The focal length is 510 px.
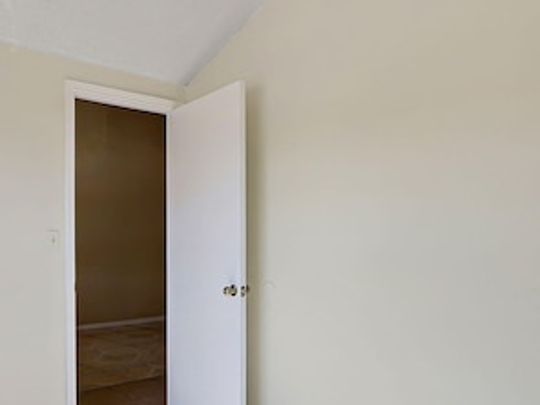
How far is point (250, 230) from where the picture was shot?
3053 millimetres

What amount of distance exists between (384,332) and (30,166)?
6.54 feet

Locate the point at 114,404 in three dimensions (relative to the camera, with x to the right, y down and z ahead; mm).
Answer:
(-1138, 1465, 3493)

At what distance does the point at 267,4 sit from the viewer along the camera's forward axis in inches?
119

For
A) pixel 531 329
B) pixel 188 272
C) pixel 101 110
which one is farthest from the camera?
pixel 101 110

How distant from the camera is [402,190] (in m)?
2.50

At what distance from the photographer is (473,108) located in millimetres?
2317

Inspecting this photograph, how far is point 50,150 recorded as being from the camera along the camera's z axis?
2.68 metres

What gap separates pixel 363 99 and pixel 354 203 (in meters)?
0.51

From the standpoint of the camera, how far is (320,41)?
279 centimetres

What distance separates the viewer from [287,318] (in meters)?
2.88

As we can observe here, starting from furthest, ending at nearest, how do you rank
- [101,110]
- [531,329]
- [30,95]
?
[101,110] > [30,95] > [531,329]

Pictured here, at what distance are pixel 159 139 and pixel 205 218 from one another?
4.48 metres

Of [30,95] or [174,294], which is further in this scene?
[174,294]

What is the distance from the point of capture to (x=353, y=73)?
8.78 feet

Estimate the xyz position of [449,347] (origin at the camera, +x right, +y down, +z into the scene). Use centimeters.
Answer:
(74, 63, 235)

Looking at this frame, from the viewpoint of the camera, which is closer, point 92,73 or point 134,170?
point 92,73

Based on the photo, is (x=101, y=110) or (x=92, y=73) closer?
(x=92, y=73)

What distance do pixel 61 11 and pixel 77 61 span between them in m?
0.35

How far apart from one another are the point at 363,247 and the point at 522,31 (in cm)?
108

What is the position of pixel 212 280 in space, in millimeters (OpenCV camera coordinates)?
(-354, 457, 2959)

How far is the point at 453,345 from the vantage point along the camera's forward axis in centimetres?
234

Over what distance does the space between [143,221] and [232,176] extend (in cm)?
448
